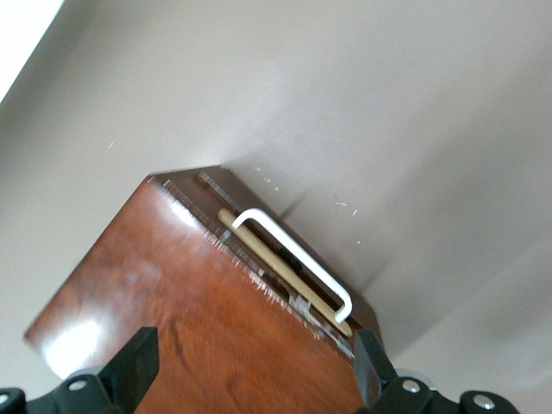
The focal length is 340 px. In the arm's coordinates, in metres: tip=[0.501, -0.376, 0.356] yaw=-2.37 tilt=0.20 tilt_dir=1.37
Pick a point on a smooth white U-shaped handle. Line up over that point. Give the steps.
Smooth white U-shaped handle: at (255, 215)
Where the gripper would land: (311, 203)
Offset right in the image ≈ -0.050 m
Offset up in the image ≈ 0.015 m (measured parallel to the ground, though from here the point appears below the landing spot)
Image right, in the arm's axes = (cos(yaw), sin(yaw)) = (cos(-2.37), sin(-2.37)) = (-0.717, -0.697)
Image up, in the arm's axes = (-sin(yaw), cos(yaw)) = (0.697, -0.717)
Move = offset right * image right + offset up * image up = -0.050 * (-0.717, -0.697) + 0.015 * (0.697, -0.717) = (0.046, 0.024) m
New position = tip + move = (0.501, -0.376) + (0.046, 0.024) = (0.547, -0.352) m
Distance to move = sqrt(0.046^2 + 0.024^2) = 0.052 m
Lined up before moving (within 0.02 m)? 0.052 >= 0.02, so no
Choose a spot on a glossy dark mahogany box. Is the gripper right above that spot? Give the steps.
Glossy dark mahogany box: at (244, 349)
Where the gripper would land: (311, 203)
Offset right in the image ≈ -0.053 m
Offset up in the image ≈ -0.115 m
Image right, in the arm's axes = (cos(yaw), sin(yaw)) = (cos(-2.37), sin(-2.37)) = (-0.717, -0.697)
Image up, in the arm's axes = (-sin(yaw), cos(yaw)) = (0.697, -0.717)
Move = offset right * image right + offset up * image up = -0.053 * (-0.717, -0.697) + (-0.115) * (0.697, -0.717) = (-0.042, 0.119) m
New position = tip + move = (0.501, -0.376) + (-0.042, 0.119) = (0.459, -0.257) m
Distance to move = sqrt((-0.042)^2 + 0.119^2) = 0.126 m
Lined up (within 0.02 m)? 0.126 >= 0.02, so no
